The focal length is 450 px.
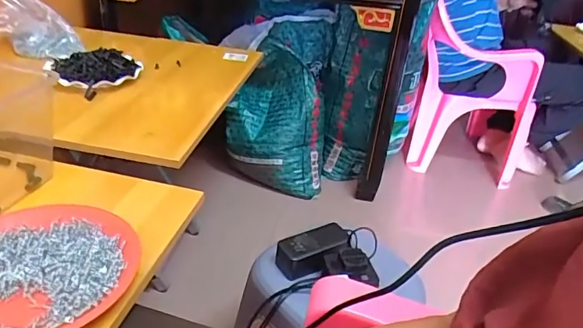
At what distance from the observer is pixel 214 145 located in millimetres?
1478

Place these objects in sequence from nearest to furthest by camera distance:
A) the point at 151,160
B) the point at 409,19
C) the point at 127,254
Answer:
the point at 127,254 < the point at 151,160 < the point at 409,19

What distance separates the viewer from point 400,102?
146.8 cm

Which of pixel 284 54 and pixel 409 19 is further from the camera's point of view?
pixel 284 54

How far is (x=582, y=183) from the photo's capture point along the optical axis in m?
1.80

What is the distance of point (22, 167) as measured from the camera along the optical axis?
613mm

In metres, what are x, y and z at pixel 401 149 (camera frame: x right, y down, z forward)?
(0.393, -0.052, 1.621)

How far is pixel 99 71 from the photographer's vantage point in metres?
0.85

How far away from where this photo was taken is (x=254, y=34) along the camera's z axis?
1.47 meters

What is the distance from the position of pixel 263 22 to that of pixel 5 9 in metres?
0.73

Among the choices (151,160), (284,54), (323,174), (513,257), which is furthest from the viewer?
(323,174)

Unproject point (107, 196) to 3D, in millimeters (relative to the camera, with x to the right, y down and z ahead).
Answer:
(-254, 45, 607)

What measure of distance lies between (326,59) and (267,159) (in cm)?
38.8

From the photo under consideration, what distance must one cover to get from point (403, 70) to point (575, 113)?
66.1 centimetres

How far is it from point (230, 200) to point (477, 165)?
3.188ft

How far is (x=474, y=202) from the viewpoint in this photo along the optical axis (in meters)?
1.68

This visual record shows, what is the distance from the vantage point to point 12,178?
58.7 cm

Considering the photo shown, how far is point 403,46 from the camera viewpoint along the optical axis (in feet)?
4.39

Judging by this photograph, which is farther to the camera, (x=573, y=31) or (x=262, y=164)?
(x=573, y=31)

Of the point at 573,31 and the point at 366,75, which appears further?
the point at 573,31

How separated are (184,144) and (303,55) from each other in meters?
0.53

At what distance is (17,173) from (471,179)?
1529 millimetres

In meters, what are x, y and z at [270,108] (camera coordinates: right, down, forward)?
(-0.073, -0.186, 1.484)
